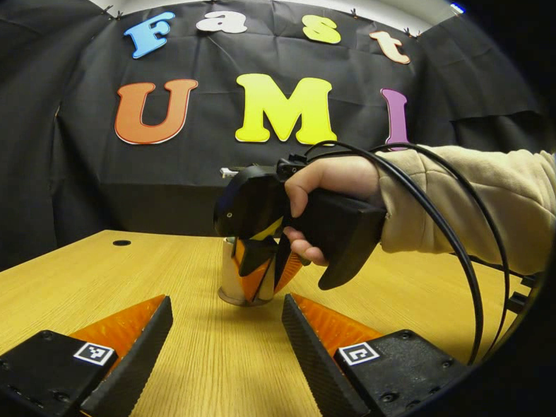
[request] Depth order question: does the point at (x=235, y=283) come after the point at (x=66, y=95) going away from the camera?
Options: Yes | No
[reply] No
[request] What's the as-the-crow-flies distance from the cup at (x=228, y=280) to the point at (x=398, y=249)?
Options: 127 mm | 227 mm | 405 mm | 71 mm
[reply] 227 mm
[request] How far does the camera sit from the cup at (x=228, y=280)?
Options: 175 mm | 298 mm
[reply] 298 mm
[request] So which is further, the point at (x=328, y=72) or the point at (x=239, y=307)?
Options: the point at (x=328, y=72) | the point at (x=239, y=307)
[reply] the point at (x=328, y=72)
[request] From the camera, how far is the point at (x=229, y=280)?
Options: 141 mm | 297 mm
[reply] 297 mm
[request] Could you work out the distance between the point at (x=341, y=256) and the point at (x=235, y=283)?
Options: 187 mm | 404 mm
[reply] 187 mm
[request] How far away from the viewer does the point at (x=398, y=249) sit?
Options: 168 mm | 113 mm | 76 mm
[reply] 168 mm
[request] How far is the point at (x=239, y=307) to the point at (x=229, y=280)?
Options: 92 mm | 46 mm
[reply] 46 mm
